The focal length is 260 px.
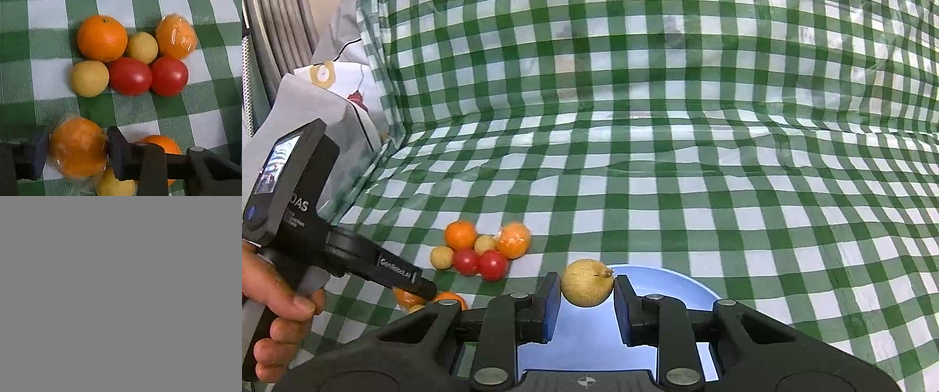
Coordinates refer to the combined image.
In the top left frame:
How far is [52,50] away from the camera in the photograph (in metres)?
0.195

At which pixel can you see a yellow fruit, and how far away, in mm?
(115, 188), 164 mm

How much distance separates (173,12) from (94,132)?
0.154 m

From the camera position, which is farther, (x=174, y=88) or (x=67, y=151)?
(x=174, y=88)

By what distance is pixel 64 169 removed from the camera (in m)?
0.139

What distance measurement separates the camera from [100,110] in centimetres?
19.6

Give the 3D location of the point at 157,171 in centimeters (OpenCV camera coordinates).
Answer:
(1.3, 2.6, 8.6)

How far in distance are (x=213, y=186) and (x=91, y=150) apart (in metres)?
0.080

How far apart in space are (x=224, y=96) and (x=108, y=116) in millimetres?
115

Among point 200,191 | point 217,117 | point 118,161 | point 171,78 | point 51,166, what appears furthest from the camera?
point 217,117

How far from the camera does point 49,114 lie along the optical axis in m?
0.183

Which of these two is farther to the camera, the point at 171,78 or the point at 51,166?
the point at 171,78

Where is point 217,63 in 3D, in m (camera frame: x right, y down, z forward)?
(0.096, -0.031, 0.235)

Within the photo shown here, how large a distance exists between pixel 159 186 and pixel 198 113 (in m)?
0.153

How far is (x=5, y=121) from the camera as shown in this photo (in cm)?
17.2

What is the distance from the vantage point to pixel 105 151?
0.144 m

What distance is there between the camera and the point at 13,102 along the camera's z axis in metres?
0.177

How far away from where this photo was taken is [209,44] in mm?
238
